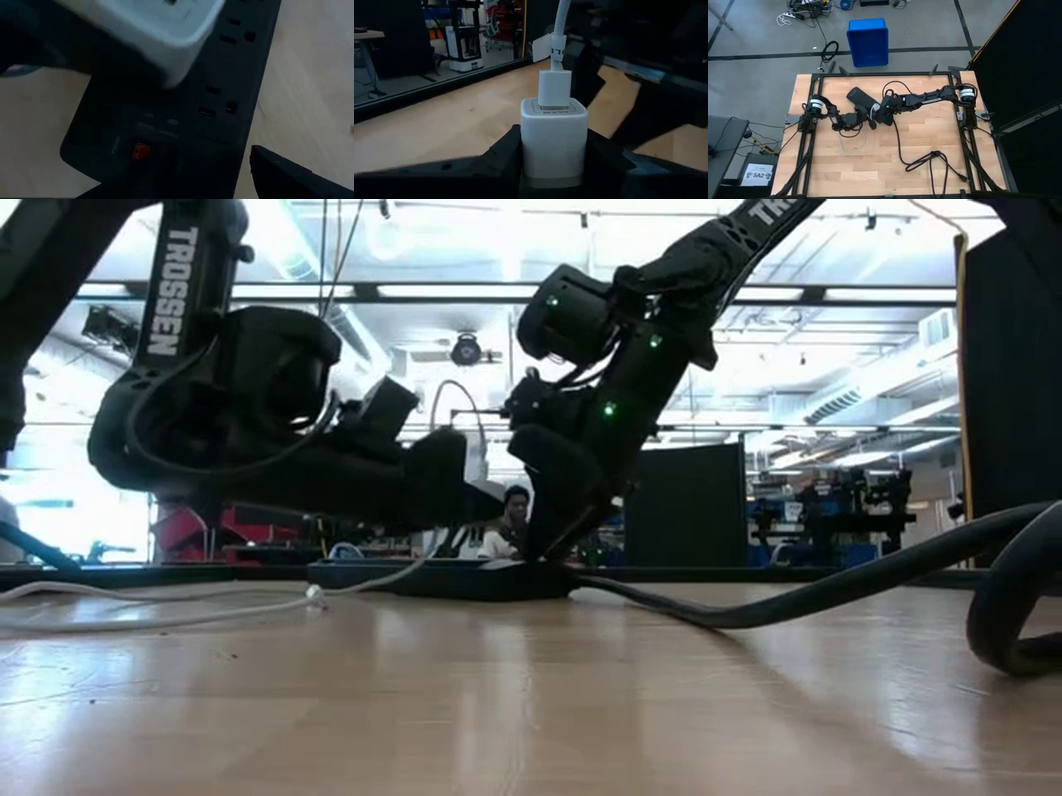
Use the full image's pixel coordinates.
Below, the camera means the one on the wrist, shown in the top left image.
side shift to align with the black power strip at <191, 130>: Left: 0.008 m.
the black power strip at <191, 130> vert. offset from the gripper's centerline, wrist cam: Up: 0.015 m.
